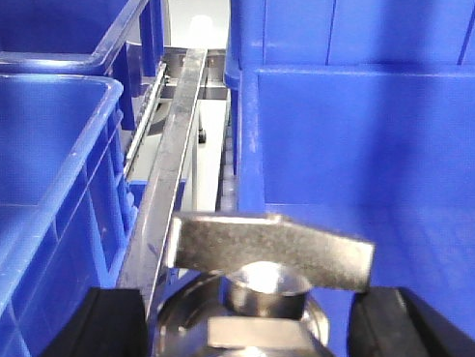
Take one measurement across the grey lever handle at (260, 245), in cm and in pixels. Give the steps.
Physical size ≈ 5.0 cm
Opposite edges: (169, 234), (372, 260)
Size in the image = √((372 − 169)² + (260 − 234)²) = 205 px
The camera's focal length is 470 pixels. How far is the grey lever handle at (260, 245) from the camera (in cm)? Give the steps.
Distance = focal length × physical size ÷ size in the image = 470 × 5.0 ÷ 205 = 11.5 cm
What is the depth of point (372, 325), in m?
0.099
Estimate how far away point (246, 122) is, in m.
0.437
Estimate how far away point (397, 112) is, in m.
0.486
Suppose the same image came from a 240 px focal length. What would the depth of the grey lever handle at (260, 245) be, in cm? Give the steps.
Distance = focal length × physical size ÷ size in the image = 240 × 5.0 ÷ 205 = 5.9 cm
